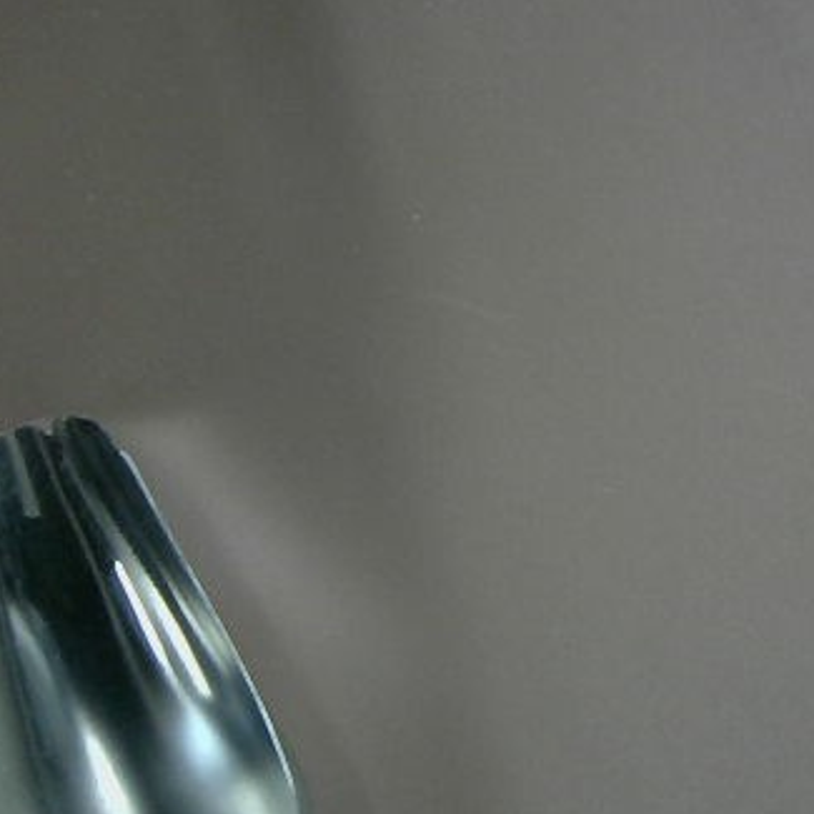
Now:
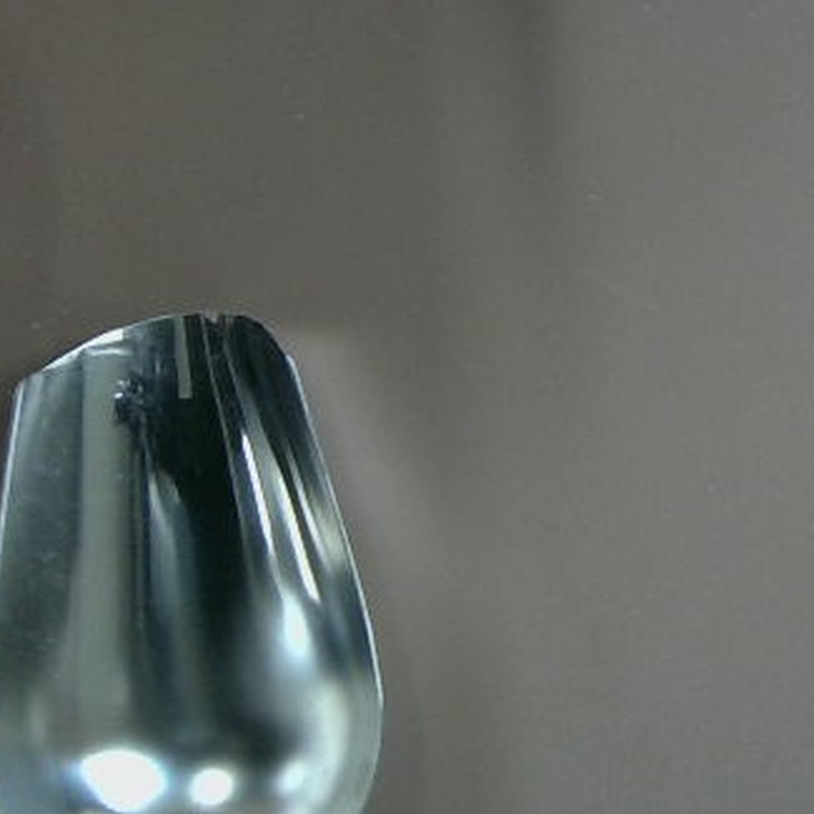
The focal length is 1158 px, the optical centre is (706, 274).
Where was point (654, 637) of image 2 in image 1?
[585, 654]
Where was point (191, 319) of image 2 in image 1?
[21, 433]
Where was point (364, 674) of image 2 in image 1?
[276, 766]
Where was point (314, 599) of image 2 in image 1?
[212, 699]
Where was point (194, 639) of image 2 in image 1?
[94, 763]
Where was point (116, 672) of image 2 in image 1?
[21, 813]
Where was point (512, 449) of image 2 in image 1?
[394, 494]
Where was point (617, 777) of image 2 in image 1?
[578, 803]
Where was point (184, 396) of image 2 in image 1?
[32, 515]
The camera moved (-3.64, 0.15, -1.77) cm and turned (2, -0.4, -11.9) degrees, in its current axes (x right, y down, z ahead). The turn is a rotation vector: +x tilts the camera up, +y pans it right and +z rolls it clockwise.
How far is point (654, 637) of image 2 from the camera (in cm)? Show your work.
Same point in image 1: (585, 654)
Lens distortion: small
Corrected for the turn = (585, 654) rotated by (-2, 0.4, 11.9) degrees = (511, 666)
Shift in x = 511 − 654 = -143 px
Pixels from centre = 511 − 706 = -195 px
Depth = (focal length × move right − pixels from centre × move ahead) / shift = (1158 × (-3.64) − (-195) × (-1.77)) / (-143) = (-4215.12 − 345.15) / (-143) = -4560.27 / (-143) = 31.9 cm
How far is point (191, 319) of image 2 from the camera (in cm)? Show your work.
Same point in image 1: (21, 433)
Lens distortion: small
Corrected for the turn = (21, 433) rotated by (-2, 0.4, 11.9) degrees = (7, 329)
Shift in x = 7 − 191 = -184 px
Pixels from centre = 7 − 706 = -699 px
Depth = (focal length × move right − pixels from centre × move ahead) / shift = (1158 × (-3.64) − (-699) × (-1.77)) / (-184) = (-4215.12 − 1237.23) / (-184) = -5452.35 / (-184) = 29.6 cm
